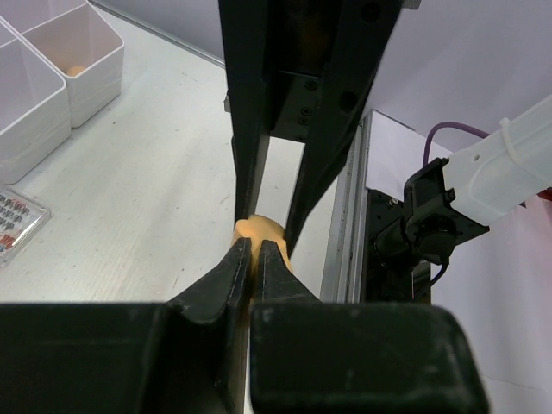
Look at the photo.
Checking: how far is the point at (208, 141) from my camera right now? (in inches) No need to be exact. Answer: Approx. 17 in.
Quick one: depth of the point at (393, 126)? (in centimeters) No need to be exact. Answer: Approx. 62 cm.
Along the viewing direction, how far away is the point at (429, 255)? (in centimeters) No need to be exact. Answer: Approx. 36 cm.
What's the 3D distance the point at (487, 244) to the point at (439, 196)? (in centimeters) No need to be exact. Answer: Approx. 30 cm.
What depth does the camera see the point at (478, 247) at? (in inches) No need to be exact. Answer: Approx. 21 in.
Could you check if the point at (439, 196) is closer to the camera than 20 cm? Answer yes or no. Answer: No.
